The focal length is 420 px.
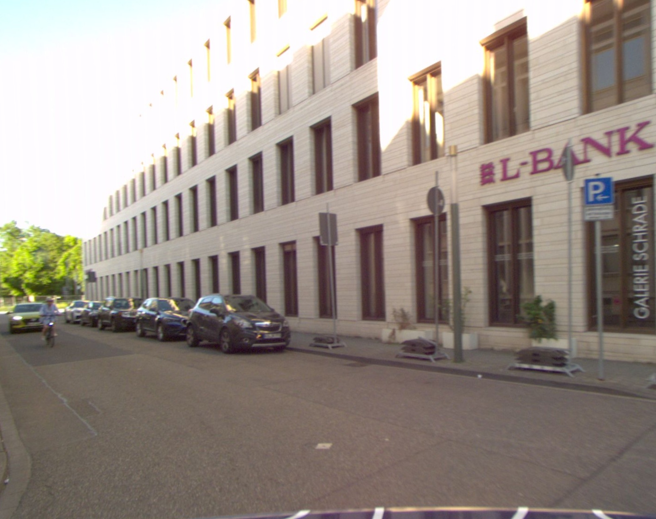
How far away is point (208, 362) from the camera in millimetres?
10888

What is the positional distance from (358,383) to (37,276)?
2959 inches

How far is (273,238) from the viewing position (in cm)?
1812

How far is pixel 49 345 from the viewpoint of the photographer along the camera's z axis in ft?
51.7

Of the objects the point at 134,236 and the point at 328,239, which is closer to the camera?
the point at 328,239

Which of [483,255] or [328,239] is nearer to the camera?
[483,255]

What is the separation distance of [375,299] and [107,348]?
30.4 ft

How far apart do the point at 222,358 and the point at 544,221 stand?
874cm

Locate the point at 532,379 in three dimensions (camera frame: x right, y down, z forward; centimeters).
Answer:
(369, 214, 708)

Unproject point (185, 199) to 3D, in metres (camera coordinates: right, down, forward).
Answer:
(-8.04, -3.35, 26.30)

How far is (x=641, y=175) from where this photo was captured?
740 centimetres

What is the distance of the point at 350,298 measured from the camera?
46.4ft

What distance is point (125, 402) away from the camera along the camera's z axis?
7314 millimetres

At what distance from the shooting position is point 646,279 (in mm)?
7524

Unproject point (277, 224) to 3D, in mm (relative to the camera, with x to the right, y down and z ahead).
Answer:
(-1928, -1388, 17973)

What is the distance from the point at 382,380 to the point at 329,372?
4.74ft

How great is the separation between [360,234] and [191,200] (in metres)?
14.8

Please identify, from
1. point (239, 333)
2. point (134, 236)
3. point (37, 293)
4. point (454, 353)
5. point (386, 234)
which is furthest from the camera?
point (37, 293)

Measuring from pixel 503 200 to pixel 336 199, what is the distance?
6389mm

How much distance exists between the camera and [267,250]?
18573 mm

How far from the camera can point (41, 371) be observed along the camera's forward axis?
11229mm

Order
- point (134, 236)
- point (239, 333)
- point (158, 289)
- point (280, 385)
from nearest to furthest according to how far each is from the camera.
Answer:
1. point (280, 385)
2. point (239, 333)
3. point (158, 289)
4. point (134, 236)
